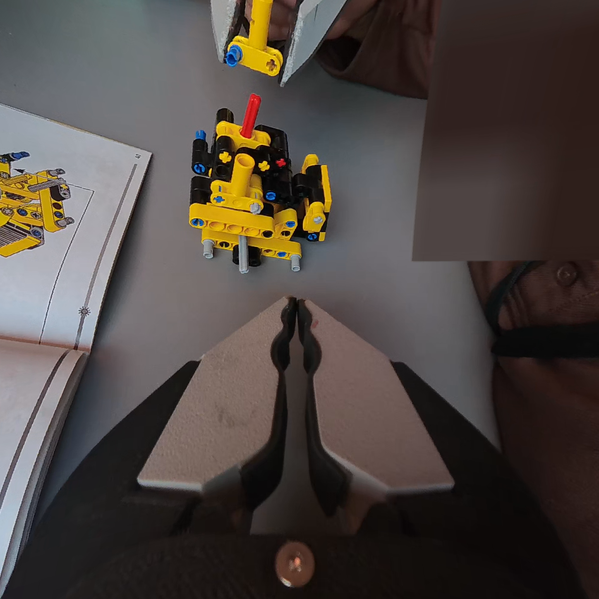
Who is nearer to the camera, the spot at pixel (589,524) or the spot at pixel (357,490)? the spot at pixel (357,490)
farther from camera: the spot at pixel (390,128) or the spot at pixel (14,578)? the spot at pixel (390,128)
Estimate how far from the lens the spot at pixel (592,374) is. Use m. 0.175m
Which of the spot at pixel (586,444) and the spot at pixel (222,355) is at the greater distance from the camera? the spot at pixel (586,444)
